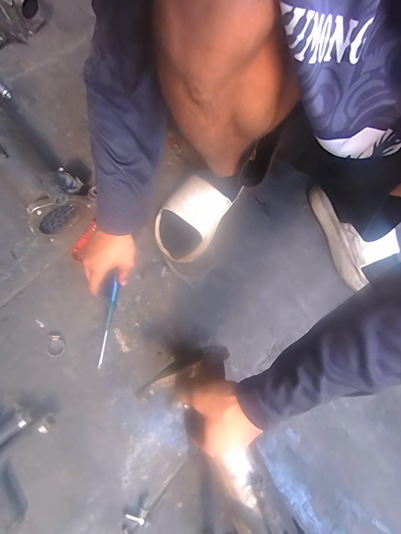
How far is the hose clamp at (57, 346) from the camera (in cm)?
48.6
